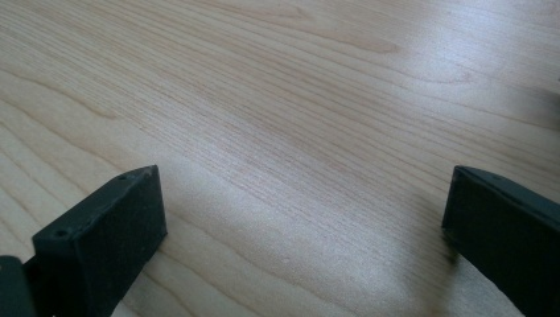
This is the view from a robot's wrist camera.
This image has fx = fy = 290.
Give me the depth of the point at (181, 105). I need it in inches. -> 4.7 in, roughly.
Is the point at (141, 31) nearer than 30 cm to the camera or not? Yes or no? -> yes
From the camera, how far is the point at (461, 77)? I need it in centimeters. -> I'd estimate 12.5 cm.
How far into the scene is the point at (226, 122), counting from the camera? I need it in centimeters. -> 11.5 cm, roughly.
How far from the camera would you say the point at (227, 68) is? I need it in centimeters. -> Roughly 12.8 cm.
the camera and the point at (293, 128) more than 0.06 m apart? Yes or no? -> yes
